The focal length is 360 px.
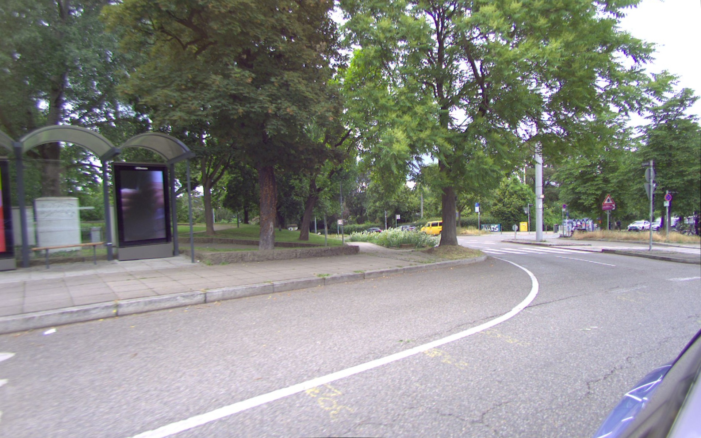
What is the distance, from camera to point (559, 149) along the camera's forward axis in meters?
11.6

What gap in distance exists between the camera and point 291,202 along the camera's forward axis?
76.4ft

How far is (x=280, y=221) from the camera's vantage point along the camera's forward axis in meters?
39.8

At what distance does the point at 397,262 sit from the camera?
9357 millimetres

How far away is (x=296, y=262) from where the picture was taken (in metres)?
9.03

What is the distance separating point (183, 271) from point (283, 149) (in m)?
4.51

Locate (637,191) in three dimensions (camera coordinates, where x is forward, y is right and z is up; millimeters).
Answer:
(24808, 19945, 1535)

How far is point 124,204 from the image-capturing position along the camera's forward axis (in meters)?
8.54

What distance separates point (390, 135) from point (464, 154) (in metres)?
3.65

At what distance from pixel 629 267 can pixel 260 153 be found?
36.4 feet

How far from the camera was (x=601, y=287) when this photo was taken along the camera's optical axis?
7.42 m

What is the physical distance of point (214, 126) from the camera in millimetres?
8963

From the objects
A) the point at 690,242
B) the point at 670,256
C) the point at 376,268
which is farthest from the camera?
the point at 690,242

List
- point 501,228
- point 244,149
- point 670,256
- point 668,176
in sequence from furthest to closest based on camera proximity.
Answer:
point 501,228
point 668,176
point 670,256
point 244,149

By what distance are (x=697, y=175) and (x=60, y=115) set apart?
3468 centimetres

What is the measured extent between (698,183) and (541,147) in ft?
61.6

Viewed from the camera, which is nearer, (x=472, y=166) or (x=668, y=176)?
(x=472, y=166)

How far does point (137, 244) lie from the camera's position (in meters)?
8.96

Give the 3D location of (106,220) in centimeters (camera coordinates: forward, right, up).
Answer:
(862, -569, -12)

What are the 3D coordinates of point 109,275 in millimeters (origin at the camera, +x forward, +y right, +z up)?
(6809, -4445, -1087)

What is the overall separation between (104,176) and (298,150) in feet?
16.8

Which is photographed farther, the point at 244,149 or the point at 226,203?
the point at 226,203

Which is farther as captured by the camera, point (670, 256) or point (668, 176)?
point (668, 176)
